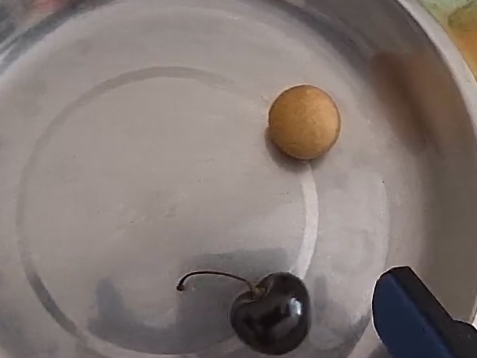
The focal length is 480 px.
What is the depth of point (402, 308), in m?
0.090
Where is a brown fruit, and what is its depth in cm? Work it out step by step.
Position in the image: (301, 114)
Opposite edges: (277, 96), (329, 148)
Apparent size = sqrt((329 - 277)**2 + (148 - 96)**2) = 74 px
True size ~ 2.6 cm
Depth = focal length * true size / apparent size = 480 * 2.6 / 74 = 16.9 cm
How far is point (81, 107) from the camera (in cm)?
19.4
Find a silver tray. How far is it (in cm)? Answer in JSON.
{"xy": [66, 139], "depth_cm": 19.1}
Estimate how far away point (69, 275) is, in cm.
17.3
